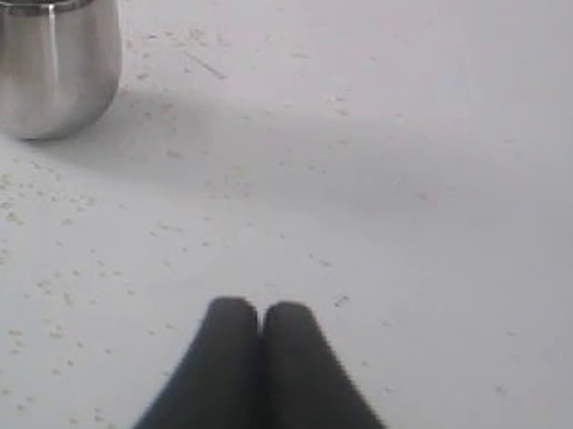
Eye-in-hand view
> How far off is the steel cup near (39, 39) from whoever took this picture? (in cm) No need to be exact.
38
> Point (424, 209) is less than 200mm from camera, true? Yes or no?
no
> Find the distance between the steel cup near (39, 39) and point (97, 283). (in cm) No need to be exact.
11
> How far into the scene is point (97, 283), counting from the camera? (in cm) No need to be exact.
37
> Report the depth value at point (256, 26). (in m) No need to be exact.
0.53
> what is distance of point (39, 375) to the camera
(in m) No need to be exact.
0.33
